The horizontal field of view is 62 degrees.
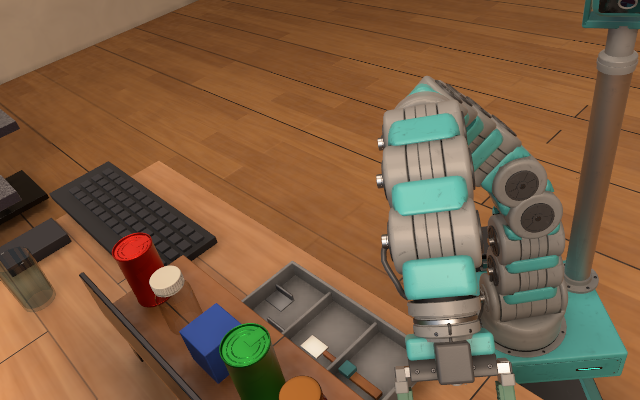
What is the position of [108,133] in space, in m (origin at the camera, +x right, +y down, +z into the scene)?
(-1.258, -0.396, 3.197)

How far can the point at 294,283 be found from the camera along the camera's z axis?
94.2 centimetres

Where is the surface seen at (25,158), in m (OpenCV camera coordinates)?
(-1.711, -0.241, 3.122)

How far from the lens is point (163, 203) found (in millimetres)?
1173

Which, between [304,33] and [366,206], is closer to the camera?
[366,206]

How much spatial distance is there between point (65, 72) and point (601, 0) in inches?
163.50

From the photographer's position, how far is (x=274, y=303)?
35.79 inches

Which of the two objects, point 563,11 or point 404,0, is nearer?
point 563,11

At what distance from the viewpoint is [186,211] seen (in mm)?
1167

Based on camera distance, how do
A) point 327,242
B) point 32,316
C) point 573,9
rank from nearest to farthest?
point 32,316, point 327,242, point 573,9

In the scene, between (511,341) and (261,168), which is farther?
(261,168)

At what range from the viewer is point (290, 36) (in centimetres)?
393.3

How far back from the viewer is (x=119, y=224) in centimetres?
112.6

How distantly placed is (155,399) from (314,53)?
10.171ft

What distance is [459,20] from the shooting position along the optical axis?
365.4 cm

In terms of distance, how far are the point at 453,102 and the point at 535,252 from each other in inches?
18.89

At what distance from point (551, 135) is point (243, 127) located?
5.177 feet

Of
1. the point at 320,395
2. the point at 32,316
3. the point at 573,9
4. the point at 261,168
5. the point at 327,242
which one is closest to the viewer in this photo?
the point at 320,395

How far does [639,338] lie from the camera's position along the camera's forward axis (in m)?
1.593

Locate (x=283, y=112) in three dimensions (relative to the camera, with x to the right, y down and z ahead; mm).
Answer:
(-207, -496, 3044)

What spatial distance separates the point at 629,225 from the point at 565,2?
223.6 cm

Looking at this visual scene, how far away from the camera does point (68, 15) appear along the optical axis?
14.088 ft

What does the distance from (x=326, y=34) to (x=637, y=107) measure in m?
2.102
